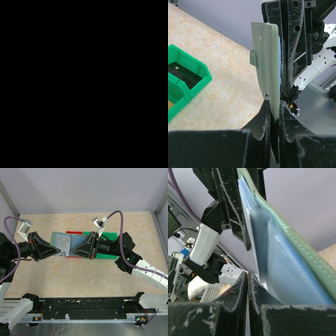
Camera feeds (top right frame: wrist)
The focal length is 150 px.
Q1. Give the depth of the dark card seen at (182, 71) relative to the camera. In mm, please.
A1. Its depth is about 611 millimetres.

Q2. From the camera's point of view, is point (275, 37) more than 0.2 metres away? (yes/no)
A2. no

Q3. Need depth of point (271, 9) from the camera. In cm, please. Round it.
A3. Point (271, 9) sits about 21 centimetres away.

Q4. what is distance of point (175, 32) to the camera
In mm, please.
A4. Its depth is about 753 millimetres.

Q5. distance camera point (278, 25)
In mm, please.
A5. The camera is 207 millimetres from point (278, 25).

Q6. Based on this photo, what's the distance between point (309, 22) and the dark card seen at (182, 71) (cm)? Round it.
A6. They're about 52 centimetres apart.

